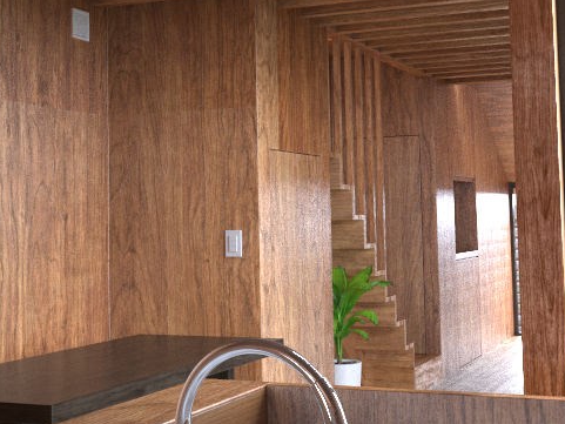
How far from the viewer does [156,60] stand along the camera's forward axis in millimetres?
5137

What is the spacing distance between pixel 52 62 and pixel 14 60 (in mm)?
285

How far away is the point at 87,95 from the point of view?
200 inches

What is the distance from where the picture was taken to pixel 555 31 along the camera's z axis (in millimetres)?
2392

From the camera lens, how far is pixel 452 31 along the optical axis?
603 cm

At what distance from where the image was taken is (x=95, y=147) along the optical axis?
5137 millimetres

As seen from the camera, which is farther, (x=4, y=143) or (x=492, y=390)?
(x=492, y=390)

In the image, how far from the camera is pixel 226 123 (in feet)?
16.4

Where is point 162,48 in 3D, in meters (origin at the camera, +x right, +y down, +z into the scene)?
(-0.60, -0.81, 5.12)

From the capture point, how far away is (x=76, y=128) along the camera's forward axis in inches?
196

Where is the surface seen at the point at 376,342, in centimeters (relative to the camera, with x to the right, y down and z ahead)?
(64, 88, 719)

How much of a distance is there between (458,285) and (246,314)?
3.98 metres

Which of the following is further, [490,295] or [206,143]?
[490,295]

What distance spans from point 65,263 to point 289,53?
1.55 metres

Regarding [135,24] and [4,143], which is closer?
[4,143]

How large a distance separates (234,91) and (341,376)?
1975 mm

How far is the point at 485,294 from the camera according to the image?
9.56 meters

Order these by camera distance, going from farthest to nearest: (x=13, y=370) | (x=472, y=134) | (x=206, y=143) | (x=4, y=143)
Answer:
1. (x=472, y=134)
2. (x=206, y=143)
3. (x=4, y=143)
4. (x=13, y=370)

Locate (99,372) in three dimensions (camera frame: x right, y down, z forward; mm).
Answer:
(-614, 537, 3524)

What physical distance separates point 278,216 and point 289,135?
17.4 inches

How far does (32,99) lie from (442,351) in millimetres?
4397

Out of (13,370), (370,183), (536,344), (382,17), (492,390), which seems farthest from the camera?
(492,390)

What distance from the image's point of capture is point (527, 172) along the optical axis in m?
2.40
